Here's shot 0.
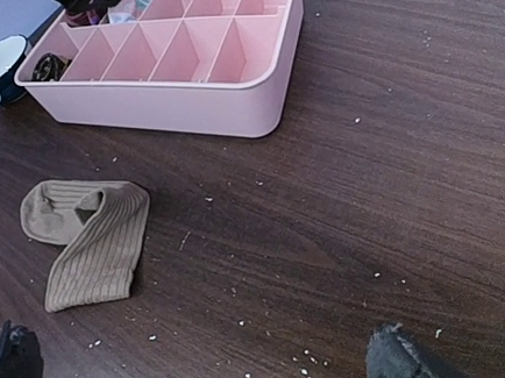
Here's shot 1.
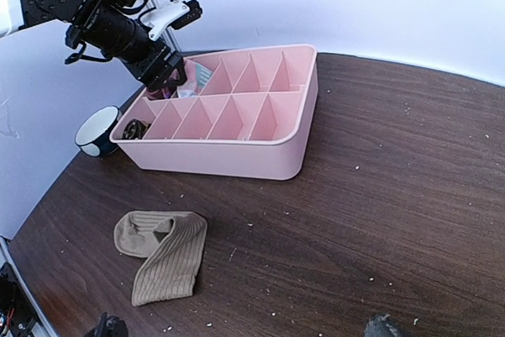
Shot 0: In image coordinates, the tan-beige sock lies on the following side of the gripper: left.
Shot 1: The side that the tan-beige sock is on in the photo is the left.
